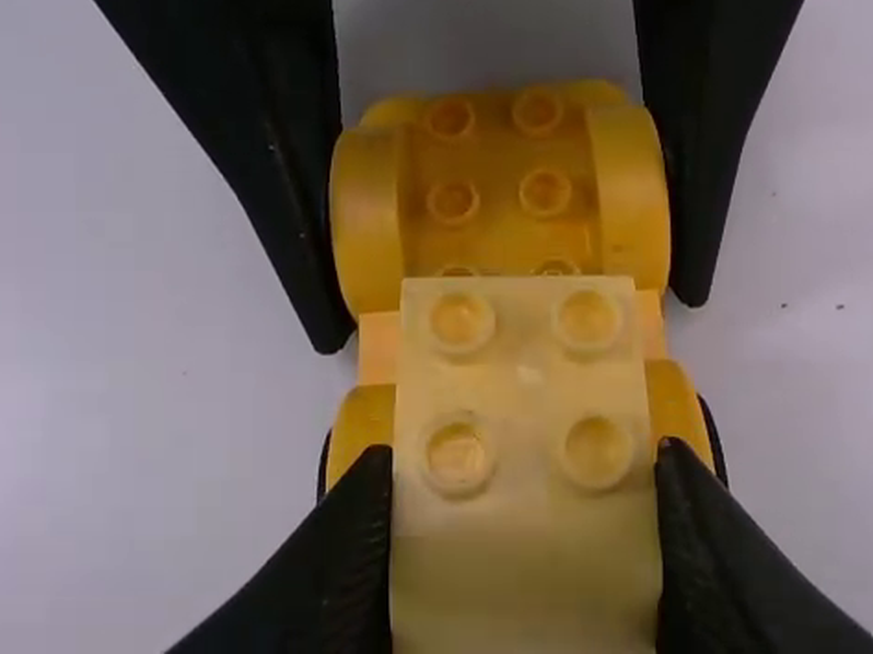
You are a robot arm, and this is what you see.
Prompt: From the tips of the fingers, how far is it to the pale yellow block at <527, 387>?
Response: 1.3 centimeters

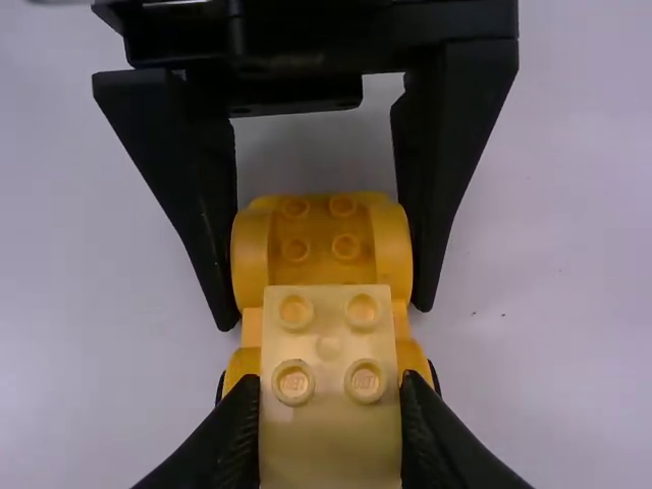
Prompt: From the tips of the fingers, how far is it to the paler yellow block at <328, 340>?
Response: 1.3 centimeters

